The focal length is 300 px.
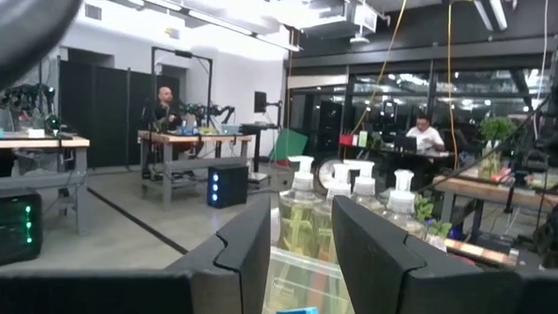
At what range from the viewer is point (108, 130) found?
165.71 inches

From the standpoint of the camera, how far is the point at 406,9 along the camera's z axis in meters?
4.055

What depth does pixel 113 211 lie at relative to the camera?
3255mm

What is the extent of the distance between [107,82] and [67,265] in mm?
2850

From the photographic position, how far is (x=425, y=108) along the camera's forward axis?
3937 millimetres

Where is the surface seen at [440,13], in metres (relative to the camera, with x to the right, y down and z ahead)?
(1.992, -1.773, 3.748)

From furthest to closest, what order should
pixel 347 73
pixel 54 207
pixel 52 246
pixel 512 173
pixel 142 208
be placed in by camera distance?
pixel 347 73, pixel 142 208, pixel 54 207, pixel 52 246, pixel 512 173

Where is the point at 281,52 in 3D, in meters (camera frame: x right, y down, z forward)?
(0.048, -1.899, 5.549)

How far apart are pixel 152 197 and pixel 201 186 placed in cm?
68.5

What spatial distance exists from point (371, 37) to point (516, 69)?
1835mm

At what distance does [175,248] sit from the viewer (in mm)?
2535

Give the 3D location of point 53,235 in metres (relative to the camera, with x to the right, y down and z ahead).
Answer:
(-1.951, 0.683, 2.578)

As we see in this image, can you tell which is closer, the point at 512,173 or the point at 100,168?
the point at 512,173

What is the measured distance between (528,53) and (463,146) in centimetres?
111.8

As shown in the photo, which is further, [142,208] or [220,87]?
[220,87]

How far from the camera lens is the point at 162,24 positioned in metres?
4.689

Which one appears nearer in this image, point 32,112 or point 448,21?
point 32,112

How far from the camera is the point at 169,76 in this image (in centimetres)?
453.5

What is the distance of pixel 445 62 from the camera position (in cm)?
375.3

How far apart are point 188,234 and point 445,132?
3156 mm

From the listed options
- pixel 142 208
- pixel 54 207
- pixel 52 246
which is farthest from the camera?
pixel 142 208

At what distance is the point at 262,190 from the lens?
13.959 feet

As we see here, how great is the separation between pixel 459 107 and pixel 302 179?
397.3 cm
